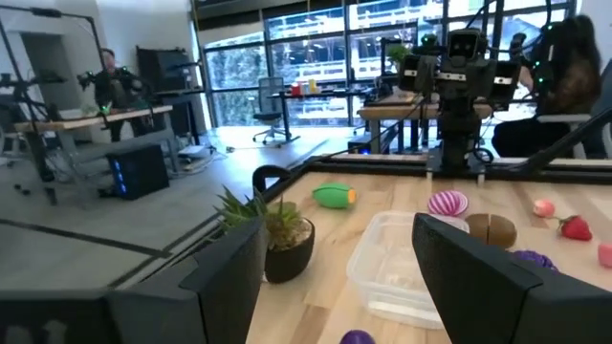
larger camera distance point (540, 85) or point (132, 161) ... point (132, 161)
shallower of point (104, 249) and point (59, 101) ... point (104, 249)
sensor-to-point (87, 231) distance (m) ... 2.5
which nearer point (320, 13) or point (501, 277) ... point (501, 277)
